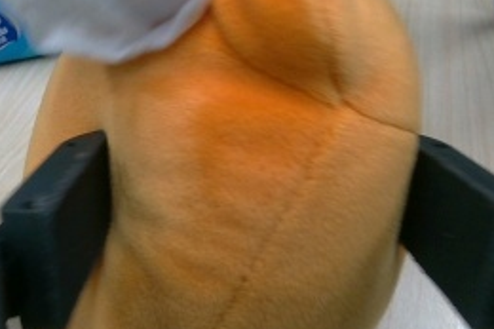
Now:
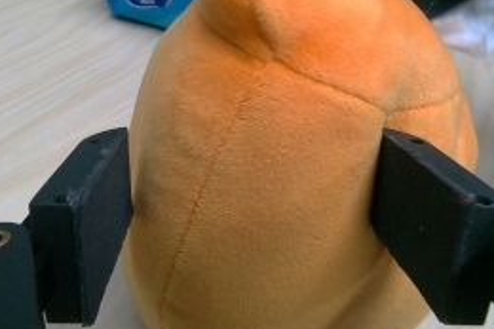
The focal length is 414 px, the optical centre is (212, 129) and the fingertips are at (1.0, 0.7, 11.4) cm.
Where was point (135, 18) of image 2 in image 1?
[2, 60]
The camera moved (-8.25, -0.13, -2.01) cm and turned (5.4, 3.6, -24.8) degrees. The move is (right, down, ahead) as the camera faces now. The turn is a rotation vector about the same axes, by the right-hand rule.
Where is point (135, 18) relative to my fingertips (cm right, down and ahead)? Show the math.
Match in image 1: (2, 60)
Lens distortion: small
Without the rotation = (2, 60) rotated by (-5.4, -3.6, 24.8) degrees = (15, 9)
Disparity in x = 15 - 135 = -120 px
Pixels from centre = 15 - 212 = -197 px
Depth = (focal length × move right - pixels from centre × move ahead) / disparity = (414 × (-8.25) - (-197) × (-2.01)) / (-120) = (-3415.5 - 395.97) / (-120) = -3811.47 / (-120) = 31.8 cm
Right of the camera = (x - centre x) × depth / focal length = (135 - 212) × 31.8 / 414 = -5.9 cm
Down from the camera = (y - centre y) × depth / focal length = (18 - 129) × 31.8 / 414 = -8.5 cm
Offset = (right, down, depth) - fingertips = (-5.9, -8.5, 31.8) - (1.0, 0.7, 11.4) = (-6.9, -9.2, 20.4) cm
Between the fingers? no
